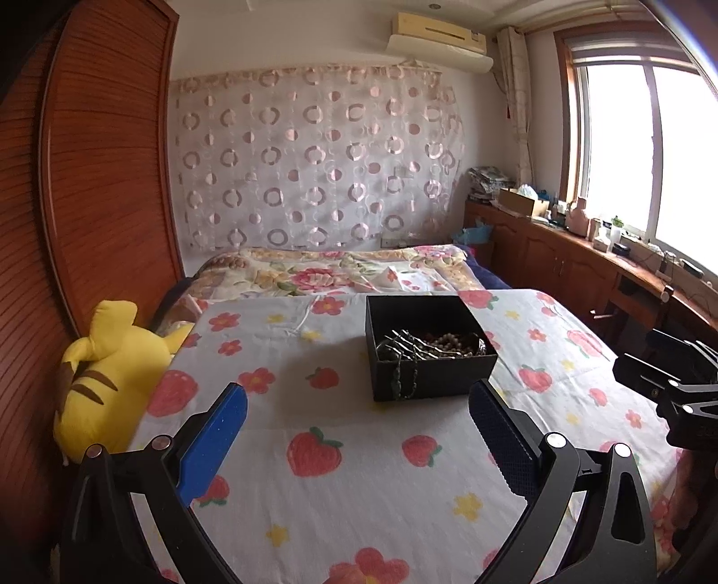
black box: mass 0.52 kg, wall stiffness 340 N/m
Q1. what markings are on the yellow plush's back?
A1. It has brown stripes across its back.

Q2. Tell me the distance from the viewpoint to the floral quilt at (337, 273). I need it in feet.
A2. ~4.1ft.

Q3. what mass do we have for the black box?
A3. 0.52 kg

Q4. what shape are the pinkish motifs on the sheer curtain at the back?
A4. Rings and round dots

Q5. From the camera's point of view, is the strawberry-print sheet at (359, 472) or the black open-topped box at (431, 355) farther away?
A5. The black open-topped box.

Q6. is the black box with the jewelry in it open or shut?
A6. It's open at the top.

